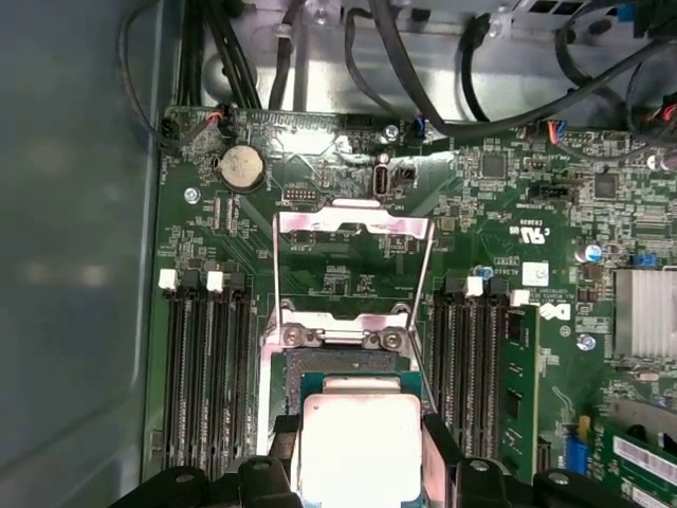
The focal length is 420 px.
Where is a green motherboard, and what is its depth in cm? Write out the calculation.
Location: (518, 212)
Edges: (154, 293), (617, 297)
Apparent span = sqrt((617 - 154)^2 + (297 - 293)^2) = 463 px
Real span ≈ 22.5 cm
Distance from the camera = focal length * real span / apparent span = 420 * 22.5 / 463 = 20.4 cm
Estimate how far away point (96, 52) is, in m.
0.145
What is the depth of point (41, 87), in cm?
11.8
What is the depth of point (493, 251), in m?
0.205
